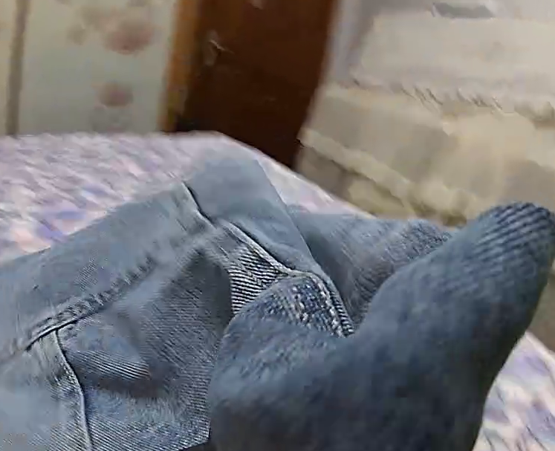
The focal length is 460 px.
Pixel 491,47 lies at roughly 1.365 m from the camera.
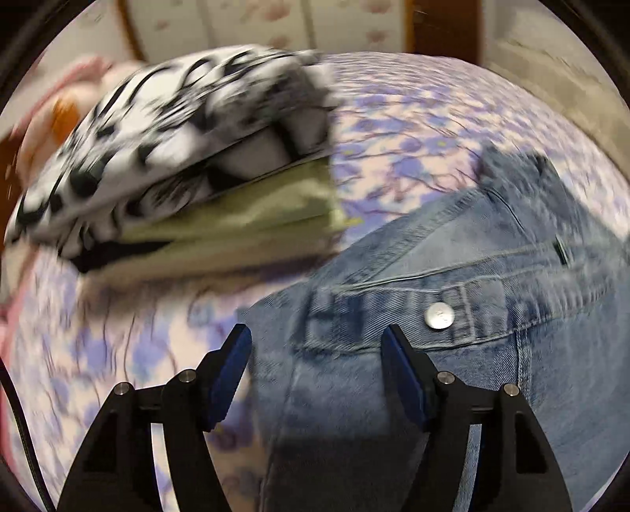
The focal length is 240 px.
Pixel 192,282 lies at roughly 0.188 m from the camera.
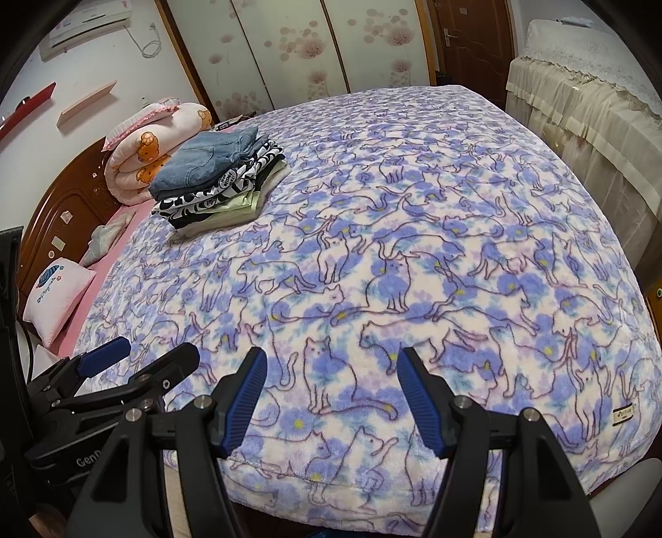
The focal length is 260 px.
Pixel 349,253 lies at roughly 0.422 m from the camera.
